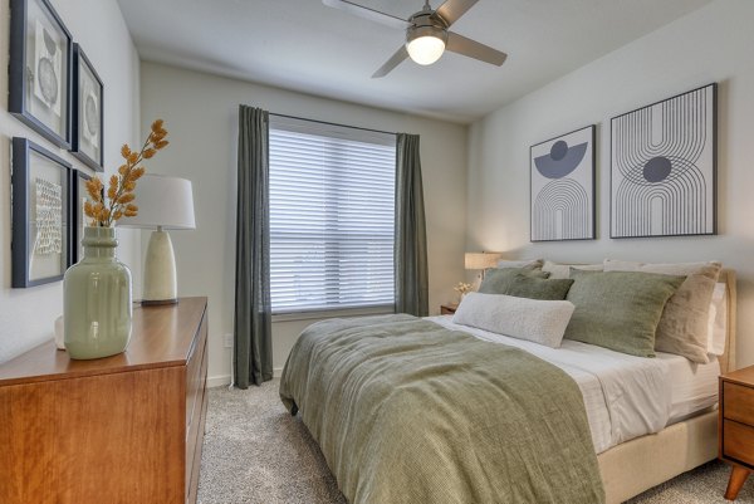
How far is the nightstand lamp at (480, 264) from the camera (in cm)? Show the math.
Endpoints: (463, 258), (501, 258)
Physical size ≈ 37.3 cm
Apparent size = 501 - 463 = 38 px
Focal length ≈ 360 px
Depth = focal length × physical size / apparent size = 360 × 37.3 / 38 = 353.4 cm
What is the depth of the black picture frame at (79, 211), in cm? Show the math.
Endpoints: (79, 169), (77, 262)
Physical size ≈ 37.3 cm
Apparent size = √((79 - 77)² + (262 - 169)²) = 93 px
Depth = focal length × physical size / apparent size = 360 × 37.3 / 93 = 144.4 cm
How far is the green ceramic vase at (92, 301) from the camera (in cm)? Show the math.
Endpoints: (97, 226), (96, 359)
Physical size ≈ 34.8 cm
Apparent size = √((97 - 96)² + (359 - 226)²) = 133 px
Depth = focal length × physical size / apparent size = 360 × 34.8 / 133 = 94.2 cm
